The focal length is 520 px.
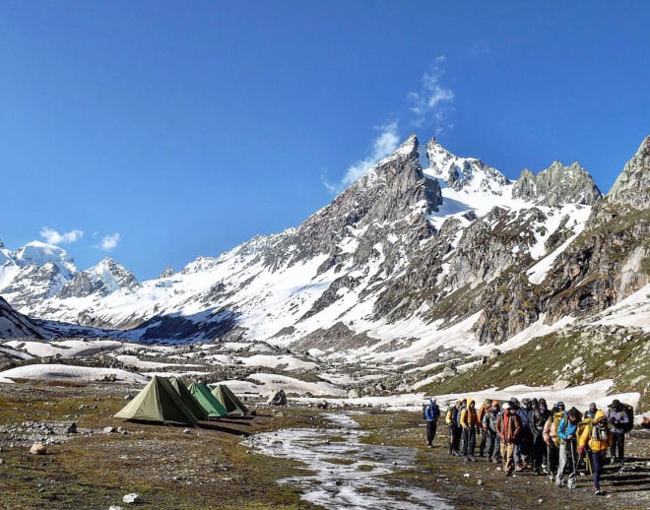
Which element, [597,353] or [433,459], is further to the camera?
[597,353]

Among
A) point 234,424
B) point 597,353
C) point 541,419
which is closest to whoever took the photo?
point 541,419

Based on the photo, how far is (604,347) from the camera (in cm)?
7575

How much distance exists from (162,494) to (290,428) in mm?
36002

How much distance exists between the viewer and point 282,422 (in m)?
57.7

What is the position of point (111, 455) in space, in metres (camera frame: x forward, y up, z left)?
(26.33, -10.20, 10.85)

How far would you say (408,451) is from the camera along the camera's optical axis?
36.2 m

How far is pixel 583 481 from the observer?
24.1 m

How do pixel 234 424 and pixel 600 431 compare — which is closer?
pixel 600 431

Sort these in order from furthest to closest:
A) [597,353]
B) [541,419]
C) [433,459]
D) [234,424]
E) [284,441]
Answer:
[597,353], [234,424], [284,441], [433,459], [541,419]

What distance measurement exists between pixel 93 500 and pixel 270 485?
7.74 m

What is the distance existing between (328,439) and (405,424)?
16821 mm

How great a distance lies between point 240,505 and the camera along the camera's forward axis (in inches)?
686

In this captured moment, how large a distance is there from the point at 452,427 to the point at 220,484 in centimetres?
1799

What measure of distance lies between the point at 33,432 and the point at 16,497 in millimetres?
19677

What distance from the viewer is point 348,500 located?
64.5 ft

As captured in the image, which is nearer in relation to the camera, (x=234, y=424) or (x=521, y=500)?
(x=521, y=500)

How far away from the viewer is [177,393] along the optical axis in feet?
154

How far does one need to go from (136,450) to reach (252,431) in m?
21.1

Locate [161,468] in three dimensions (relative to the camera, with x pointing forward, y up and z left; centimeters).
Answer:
(2383, -982, 755)

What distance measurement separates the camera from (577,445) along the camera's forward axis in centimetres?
2356

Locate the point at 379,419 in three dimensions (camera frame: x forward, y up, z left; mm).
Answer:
(63281, -20179, -6686)

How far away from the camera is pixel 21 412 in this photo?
4456 centimetres
